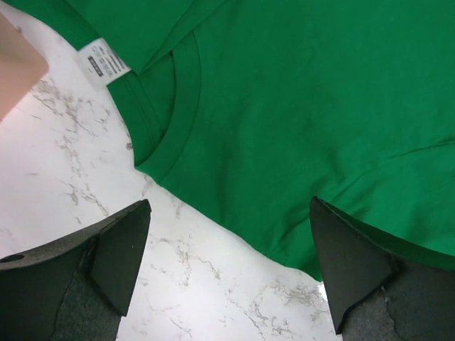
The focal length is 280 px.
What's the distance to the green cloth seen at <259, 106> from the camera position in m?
It's roughly 0.219 m from the lens.

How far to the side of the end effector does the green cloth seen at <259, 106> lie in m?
It's 0.024 m right.

